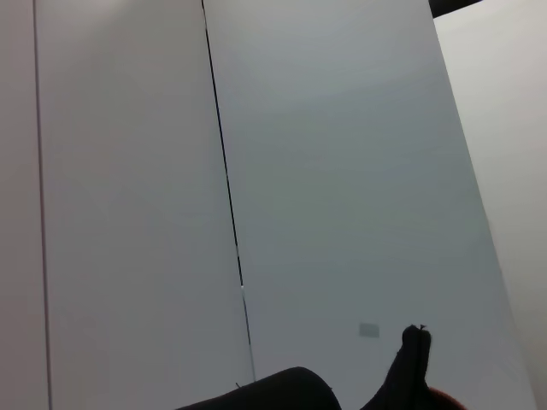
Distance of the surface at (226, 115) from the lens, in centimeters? about 95.2 centimeters
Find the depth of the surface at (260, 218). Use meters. about 0.882 meters
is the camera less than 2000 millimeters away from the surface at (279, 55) yes
